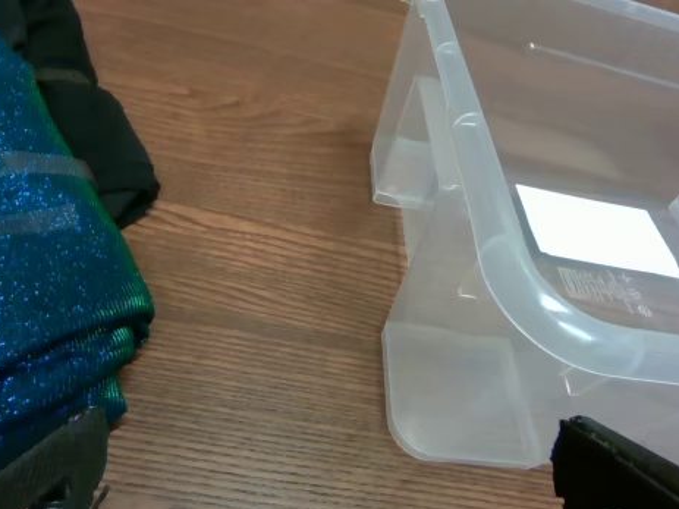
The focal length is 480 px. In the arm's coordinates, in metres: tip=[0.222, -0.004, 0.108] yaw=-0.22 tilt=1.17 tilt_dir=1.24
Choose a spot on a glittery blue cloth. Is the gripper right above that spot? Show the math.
Glittery blue cloth: pixel (8, 308)
Where the gripper would land: below the picture
Offset right in the picture ~ -0.100 m
Offset up in the picture ~ 0.060 m
Picture right, in the arm's axes = (cos(yaw), sin(yaw)) = (cos(-0.22), sin(-0.22)) = (0.976, -0.218)
Picture up, in the arm's axes = (-sin(yaw), cos(yaw)) = (0.218, 0.976)
Move = offset right * picture right + offset up * picture up = -0.100 * (0.976, -0.218) + 0.060 * (0.218, 0.976) = (-0.085, 0.080) m
Target = tip + move = (0.222, -0.004) + (-0.085, 0.080) = (0.137, 0.076) m
Length of the move = sqrt((-0.085)**2 + 0.080**2) = 0.117 m
Lined up (within 0.02 m)? 0.117 >= 0.02, so no
